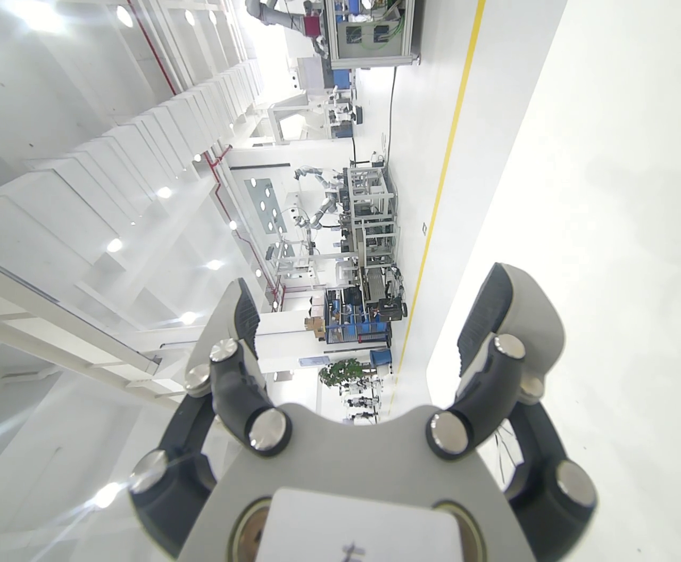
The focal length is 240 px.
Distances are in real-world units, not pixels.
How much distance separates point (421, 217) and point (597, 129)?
285.0 cm

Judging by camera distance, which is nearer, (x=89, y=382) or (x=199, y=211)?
(x=89, y=382)

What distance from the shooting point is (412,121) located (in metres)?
2.915

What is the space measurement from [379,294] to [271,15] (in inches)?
157.50

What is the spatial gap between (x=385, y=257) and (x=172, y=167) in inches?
146.04

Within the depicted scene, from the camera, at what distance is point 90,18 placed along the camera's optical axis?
2.940 m

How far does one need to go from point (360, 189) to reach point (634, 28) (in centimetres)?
421.1

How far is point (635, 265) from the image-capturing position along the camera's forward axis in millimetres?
184

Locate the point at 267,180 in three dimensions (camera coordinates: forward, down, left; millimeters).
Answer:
(6204, -2163, 2452)

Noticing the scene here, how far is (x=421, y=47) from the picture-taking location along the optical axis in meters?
2.445

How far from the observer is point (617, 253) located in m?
0.196

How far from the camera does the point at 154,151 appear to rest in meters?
3.194

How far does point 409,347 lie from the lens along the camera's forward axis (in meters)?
4.062

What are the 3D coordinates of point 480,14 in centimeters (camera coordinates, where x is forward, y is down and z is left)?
(146.5, -153.7, -74.0)

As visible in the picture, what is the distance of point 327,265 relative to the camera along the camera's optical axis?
550.0 centimetres

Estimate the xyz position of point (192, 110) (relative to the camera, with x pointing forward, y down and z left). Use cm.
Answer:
(381.5, -245.6, 271.0)

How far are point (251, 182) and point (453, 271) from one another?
594.0cm

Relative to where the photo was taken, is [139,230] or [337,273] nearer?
[139,230]

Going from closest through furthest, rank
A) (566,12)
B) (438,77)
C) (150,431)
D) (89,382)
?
(566,12) < (438,77) < (89,382) < (150,431)

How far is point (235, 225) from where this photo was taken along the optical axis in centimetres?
615.7

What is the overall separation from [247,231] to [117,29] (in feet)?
13.050

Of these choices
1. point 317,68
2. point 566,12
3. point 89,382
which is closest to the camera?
point 566,12

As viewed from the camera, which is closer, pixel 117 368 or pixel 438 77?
pixel 438 77
